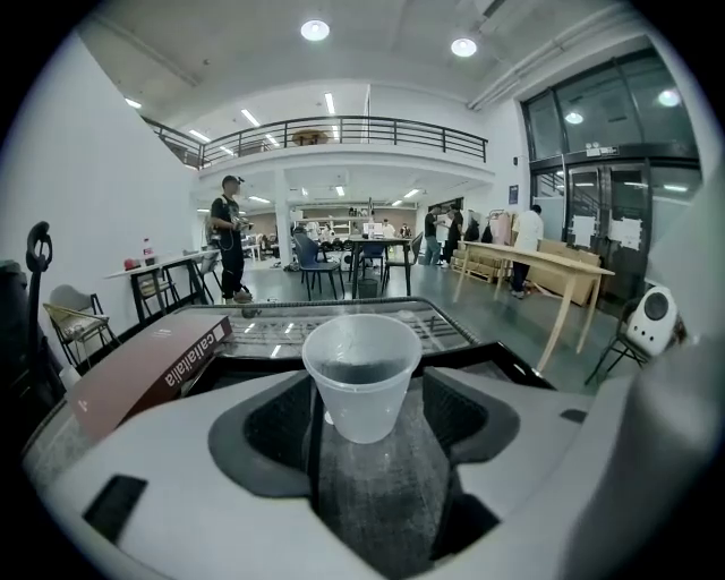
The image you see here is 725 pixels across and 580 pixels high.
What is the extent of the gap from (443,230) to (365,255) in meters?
2.729

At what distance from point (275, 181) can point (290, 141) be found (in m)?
1.173

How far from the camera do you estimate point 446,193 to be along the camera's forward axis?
4804mm

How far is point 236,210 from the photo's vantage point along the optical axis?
163.9 cm

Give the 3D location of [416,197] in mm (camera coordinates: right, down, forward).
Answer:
(1639, -2961, 5019)

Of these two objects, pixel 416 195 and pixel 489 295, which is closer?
pixel 489 295

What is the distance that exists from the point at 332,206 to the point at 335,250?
151.8 cm

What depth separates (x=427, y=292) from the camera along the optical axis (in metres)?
2.343

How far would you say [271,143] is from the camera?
2990 mm

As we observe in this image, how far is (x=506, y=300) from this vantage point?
198.7 centimetres

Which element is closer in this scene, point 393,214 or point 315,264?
point 315,264

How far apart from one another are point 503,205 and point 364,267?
146.94 inches

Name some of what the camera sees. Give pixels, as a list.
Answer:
- cup (360, 374)

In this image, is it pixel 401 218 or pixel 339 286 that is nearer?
pixel 339 286

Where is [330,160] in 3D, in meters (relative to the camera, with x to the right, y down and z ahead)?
(-0.738, -2.706, 3.049)

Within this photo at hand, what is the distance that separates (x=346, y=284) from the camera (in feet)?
8.448

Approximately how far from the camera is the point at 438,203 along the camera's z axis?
505.4 centimetres

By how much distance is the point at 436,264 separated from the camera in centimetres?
432.7
